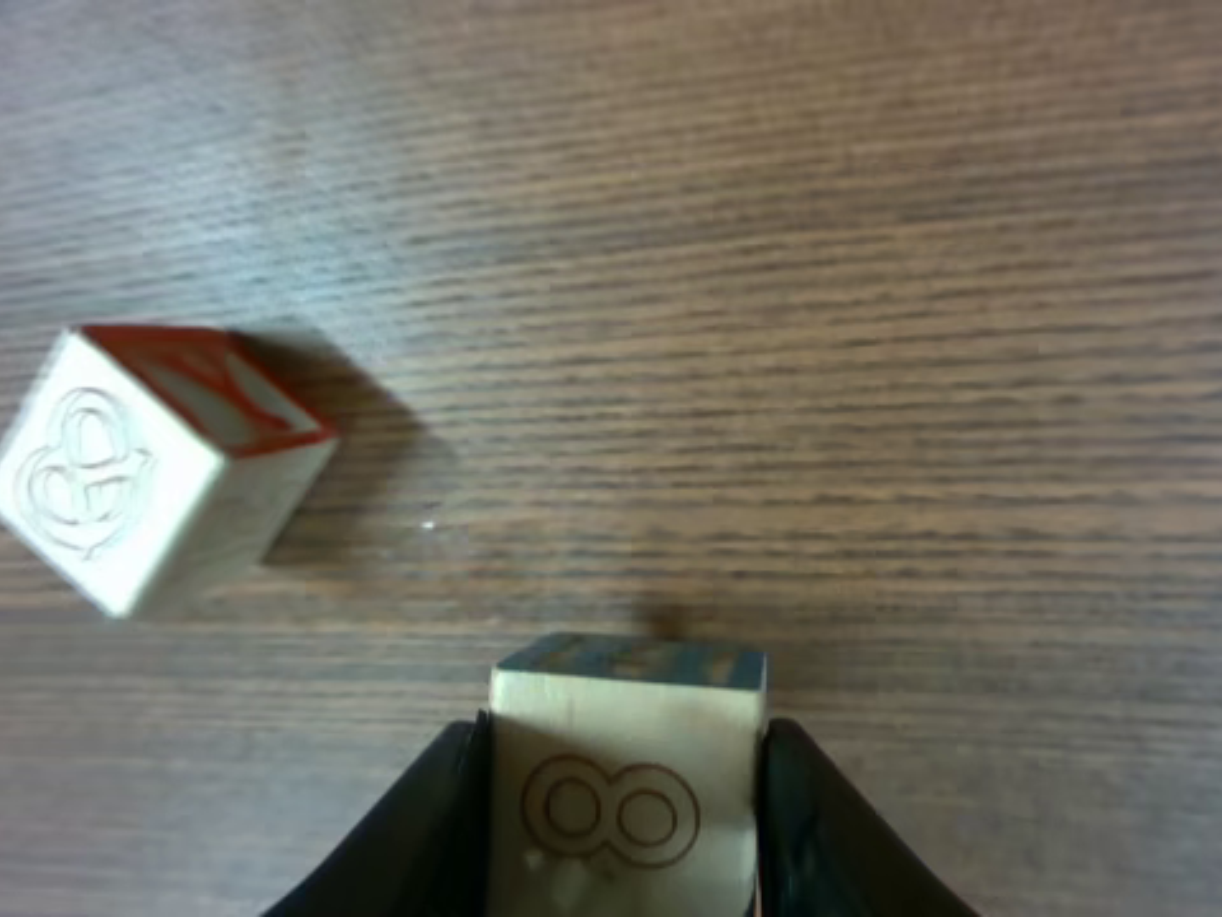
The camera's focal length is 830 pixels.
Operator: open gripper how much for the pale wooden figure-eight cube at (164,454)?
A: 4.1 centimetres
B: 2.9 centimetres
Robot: A
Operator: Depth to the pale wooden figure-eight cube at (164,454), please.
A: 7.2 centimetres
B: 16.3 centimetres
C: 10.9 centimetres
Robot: C
